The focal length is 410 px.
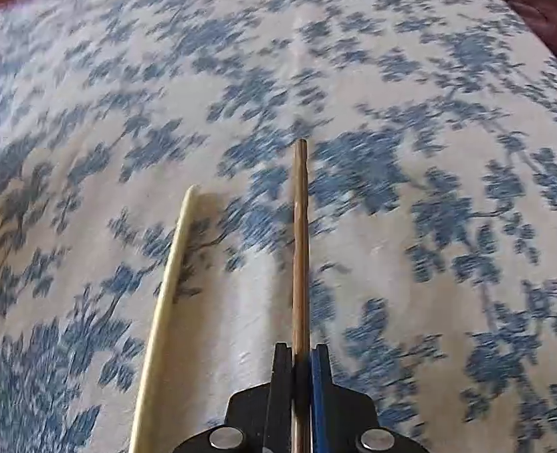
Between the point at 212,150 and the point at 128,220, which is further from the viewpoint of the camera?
the point at 212,150

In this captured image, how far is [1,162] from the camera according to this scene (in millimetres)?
238

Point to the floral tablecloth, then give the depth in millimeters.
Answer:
[437, 140], 219 millimeters

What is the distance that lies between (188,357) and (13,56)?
43.9 centimetres

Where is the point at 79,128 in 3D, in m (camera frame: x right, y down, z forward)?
(-0.134, -0.068, 0.251)

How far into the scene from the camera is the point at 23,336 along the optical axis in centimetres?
15.2

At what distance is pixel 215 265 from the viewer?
17.1cm

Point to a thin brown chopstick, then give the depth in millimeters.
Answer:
[300, 247], 154 millimeters

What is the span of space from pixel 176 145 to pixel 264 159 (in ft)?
0.18

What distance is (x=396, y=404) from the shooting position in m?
0.13

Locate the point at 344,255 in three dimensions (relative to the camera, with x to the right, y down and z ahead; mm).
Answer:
(28, 12, 171)

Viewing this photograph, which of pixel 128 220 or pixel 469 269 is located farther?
pixel 128 220

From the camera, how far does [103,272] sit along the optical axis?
0.564ft

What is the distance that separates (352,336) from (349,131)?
124 mm

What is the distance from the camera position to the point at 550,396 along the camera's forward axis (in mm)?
121

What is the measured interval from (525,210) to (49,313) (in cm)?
23.2

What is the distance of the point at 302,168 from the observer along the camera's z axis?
0.19 meters

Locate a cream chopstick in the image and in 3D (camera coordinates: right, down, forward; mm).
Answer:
(165, 312), at (-44, 33, 155)

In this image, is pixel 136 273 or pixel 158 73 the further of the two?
pixel 158 73

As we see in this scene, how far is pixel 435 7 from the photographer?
1.229 feet
